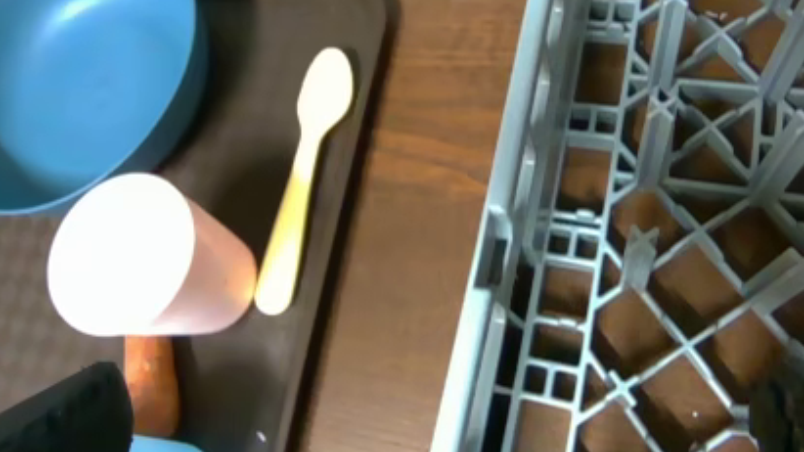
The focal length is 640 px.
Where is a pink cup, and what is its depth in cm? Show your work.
Position in the image: (151, 272)
Edge pixels: (151, 175), (151, 335)
Size in the image = 335 - 175 = 160 px
True size ~ 7.4 cm
Depth = focal length * true size / size in the image = 640 * 7.4 / 160 = 29.6 cm
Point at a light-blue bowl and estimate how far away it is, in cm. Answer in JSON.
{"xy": [69, 75], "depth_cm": 45.0}
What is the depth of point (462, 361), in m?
0.223
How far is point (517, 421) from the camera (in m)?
0.299
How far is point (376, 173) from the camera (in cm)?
37.0
